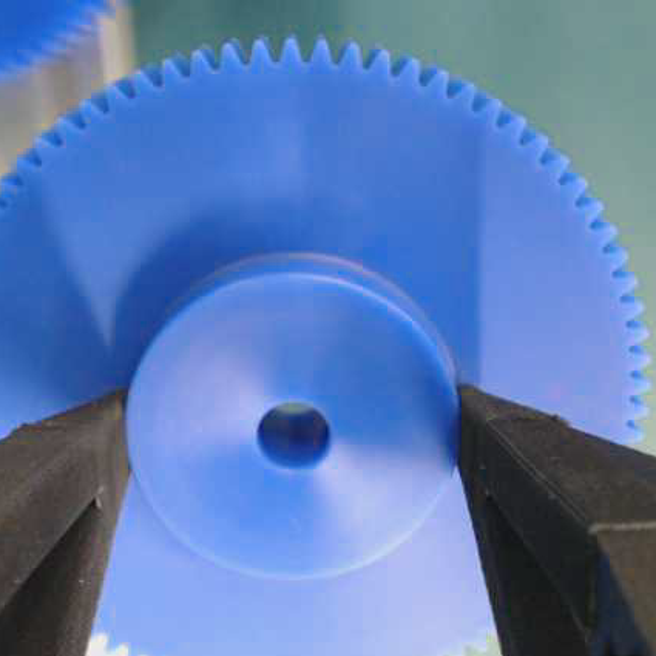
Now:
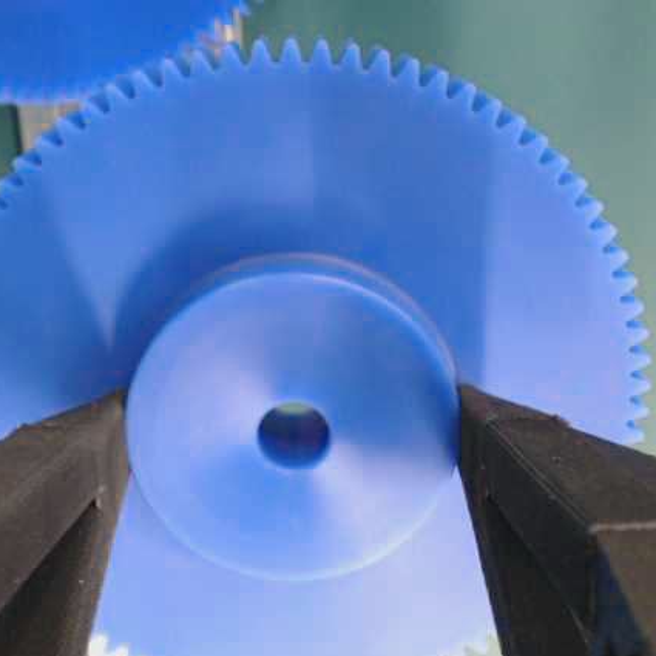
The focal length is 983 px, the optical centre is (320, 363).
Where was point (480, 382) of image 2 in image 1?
moved
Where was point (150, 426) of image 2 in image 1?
moved
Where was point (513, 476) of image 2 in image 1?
on the gripper
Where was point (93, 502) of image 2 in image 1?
on the gripper
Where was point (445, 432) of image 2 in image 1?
moved
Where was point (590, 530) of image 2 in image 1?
on the gripper
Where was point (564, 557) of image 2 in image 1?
on the gripper
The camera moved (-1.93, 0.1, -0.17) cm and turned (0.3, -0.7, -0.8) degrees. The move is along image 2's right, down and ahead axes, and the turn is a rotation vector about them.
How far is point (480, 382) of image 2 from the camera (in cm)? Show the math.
Same point in image 1: it moved, so can't triangulate
Depth ≈ 17.2 cm
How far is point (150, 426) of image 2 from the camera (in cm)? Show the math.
Same point in image 1: it moved, so can't triangulate
Depth ≈ 15.6 cm
